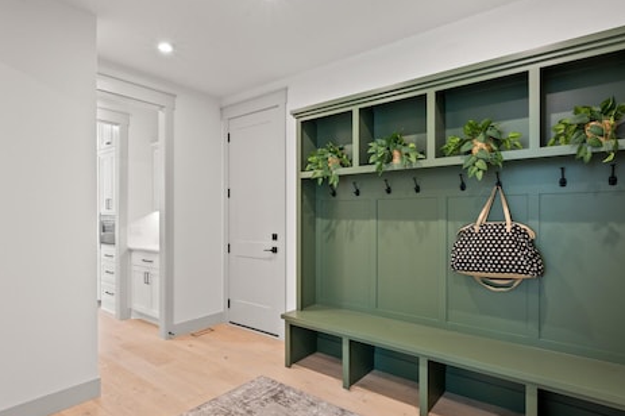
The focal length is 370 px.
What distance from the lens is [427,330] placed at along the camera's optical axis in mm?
2687

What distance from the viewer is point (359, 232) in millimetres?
3223

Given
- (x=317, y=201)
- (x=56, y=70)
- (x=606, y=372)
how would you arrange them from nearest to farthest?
(x=606, y=372) < (x=56, y=70) < (x=317, y=201)

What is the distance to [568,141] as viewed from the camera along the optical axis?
208 centimetres

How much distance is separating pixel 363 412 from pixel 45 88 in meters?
2.99

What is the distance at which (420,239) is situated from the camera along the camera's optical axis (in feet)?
9.38

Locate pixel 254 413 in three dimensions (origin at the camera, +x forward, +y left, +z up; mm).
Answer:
(2382, 385, -1367)

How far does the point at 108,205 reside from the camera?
499 cm

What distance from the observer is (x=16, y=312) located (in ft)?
7.31

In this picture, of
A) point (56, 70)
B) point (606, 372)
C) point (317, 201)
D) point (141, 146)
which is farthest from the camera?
point (141, 146)

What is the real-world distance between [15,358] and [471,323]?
118 inches

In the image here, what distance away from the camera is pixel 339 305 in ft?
10.9

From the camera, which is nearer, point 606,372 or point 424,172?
point 606,372

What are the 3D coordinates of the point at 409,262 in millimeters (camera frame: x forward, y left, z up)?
(2907, -771, -437)

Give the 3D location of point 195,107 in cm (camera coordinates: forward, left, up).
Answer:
(415, 133, 114)

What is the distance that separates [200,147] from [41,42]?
75.8 inches

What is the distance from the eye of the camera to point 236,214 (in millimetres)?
4262

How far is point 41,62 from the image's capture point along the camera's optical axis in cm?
236

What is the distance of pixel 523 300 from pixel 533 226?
0.49m

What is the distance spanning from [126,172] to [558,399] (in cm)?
498

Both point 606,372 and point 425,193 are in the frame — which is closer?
point 606,372

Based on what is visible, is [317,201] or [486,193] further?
[317,201]

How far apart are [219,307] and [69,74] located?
2869 mm
